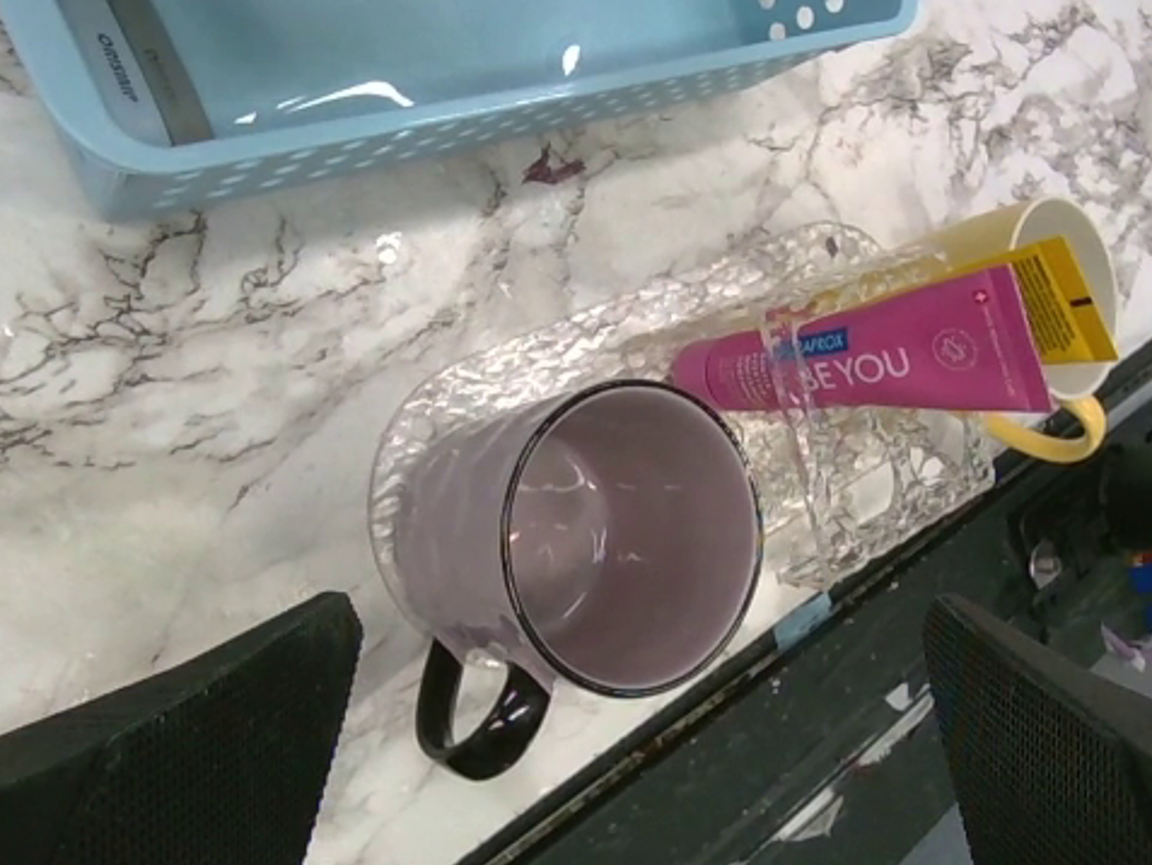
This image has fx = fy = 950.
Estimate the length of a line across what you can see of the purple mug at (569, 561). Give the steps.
Actual size ~ 8.2 cm
Edge pixels: (521, 409), (612, 694)
Size in pixels = sqrt((612 - 521)**2 + (694 - 409)**2) = 299 px
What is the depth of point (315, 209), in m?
0.302
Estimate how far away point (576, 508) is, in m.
0.340
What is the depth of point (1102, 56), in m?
0.598
